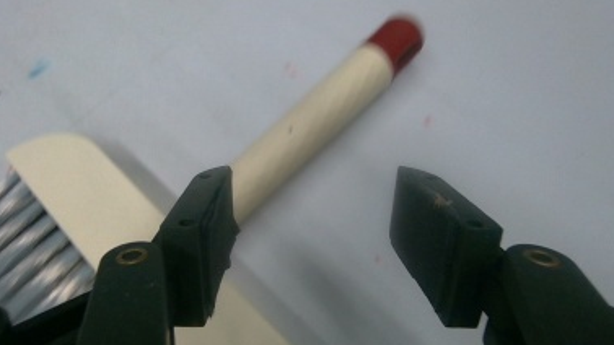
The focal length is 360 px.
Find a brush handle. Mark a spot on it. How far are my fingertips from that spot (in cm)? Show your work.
Where the fingertips would meet: pixel (312, 204), depth ≈ 11.2 cm
Brush handle: pixel (352, 85), depth ≈ 15.9 cm
Forward = object depth - fingertip depth = 15.9 - 11.2 = 4.7 cm
Right of the fingertips ≈ 2.2 cm
Down from the fingertips ≈ -5.1 cm
Total distance = √(forward² + right² + down²) = √(4.7² + 2.2² + (-5.1)²) = 7.3 cm
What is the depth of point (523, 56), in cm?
18.4
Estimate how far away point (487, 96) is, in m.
0.17
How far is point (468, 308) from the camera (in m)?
0.07
